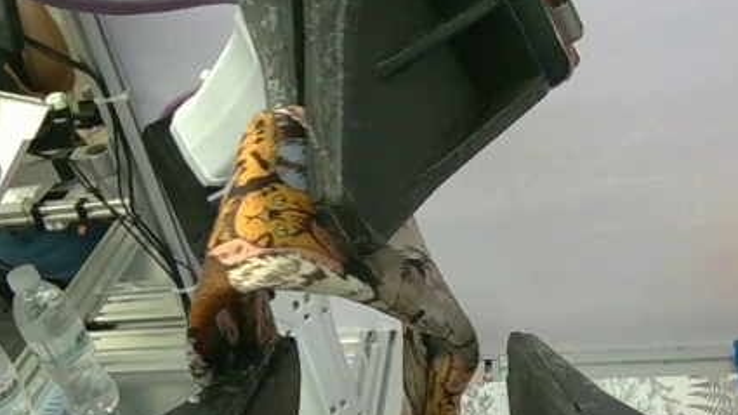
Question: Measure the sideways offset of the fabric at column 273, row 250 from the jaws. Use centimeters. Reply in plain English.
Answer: Measured left/right from the fingertips, the fabric at column 273, row 250 sits 1.9 cm to the left.

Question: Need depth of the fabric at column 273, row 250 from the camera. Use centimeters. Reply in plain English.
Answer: From the viewpoint of this photo, the fabric at column 273, row 250 is 11.3 cm away.

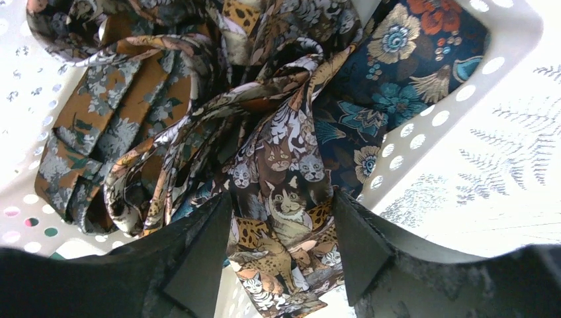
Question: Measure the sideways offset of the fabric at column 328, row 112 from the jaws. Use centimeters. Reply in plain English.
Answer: Measured left/right from the fingertips, the fabric at column 328, row 112 sits 2.5 cm to the right.

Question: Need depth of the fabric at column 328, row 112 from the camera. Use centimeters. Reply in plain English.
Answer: From the viewpoint of this photo, the fabric at column 328, row 112 is 15.5 cm away.

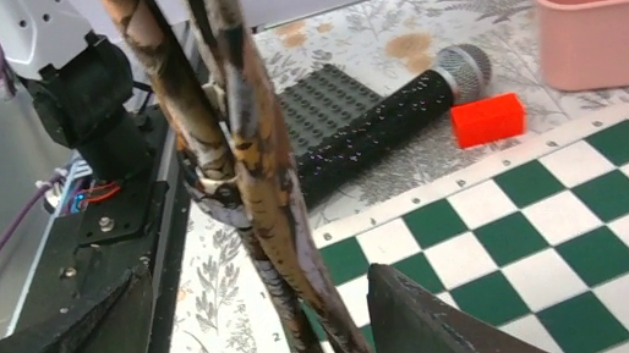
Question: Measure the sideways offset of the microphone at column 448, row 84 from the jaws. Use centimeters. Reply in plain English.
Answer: Measured left/right from the fingertips, the microphone at column 448, row 84 sits 15.4 cm to the right.

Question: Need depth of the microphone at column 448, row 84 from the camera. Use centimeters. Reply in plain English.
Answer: From the viewpoint of this photo, the microphone at column 448, row 84 is 43.1 cm away.

